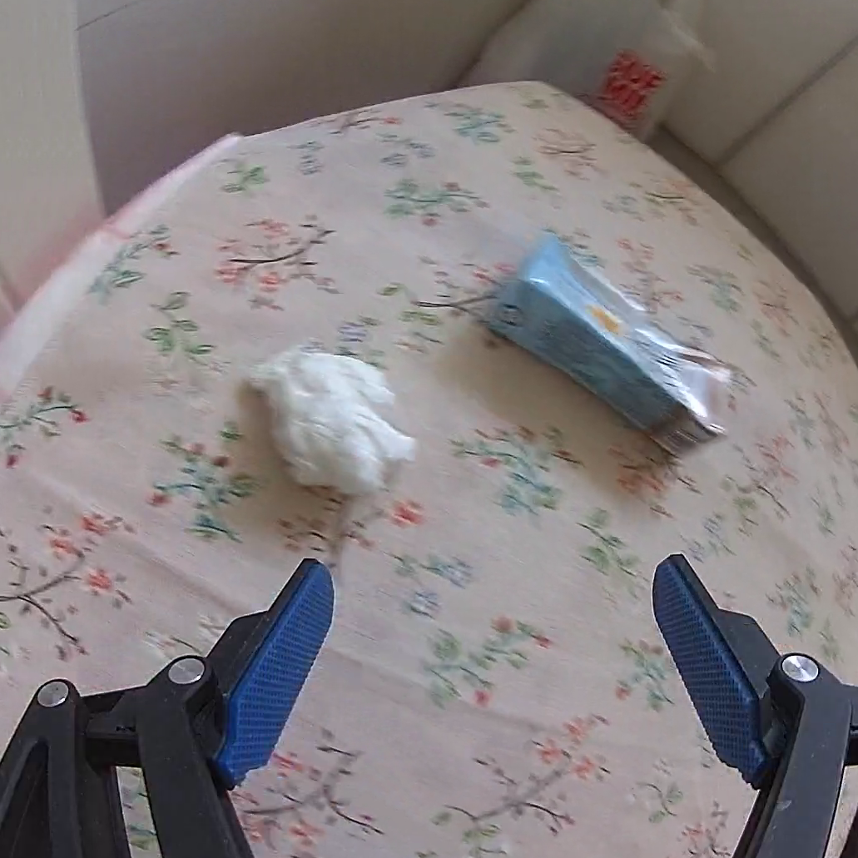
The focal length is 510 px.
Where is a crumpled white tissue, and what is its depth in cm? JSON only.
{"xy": [338, 418], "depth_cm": 15.8}
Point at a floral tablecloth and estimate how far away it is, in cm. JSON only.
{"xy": [504, 717], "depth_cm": 17.6}
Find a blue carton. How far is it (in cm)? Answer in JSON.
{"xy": [592, 347], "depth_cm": 21.3}
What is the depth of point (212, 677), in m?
0.07
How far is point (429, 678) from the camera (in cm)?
17.0
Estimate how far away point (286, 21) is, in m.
0.29
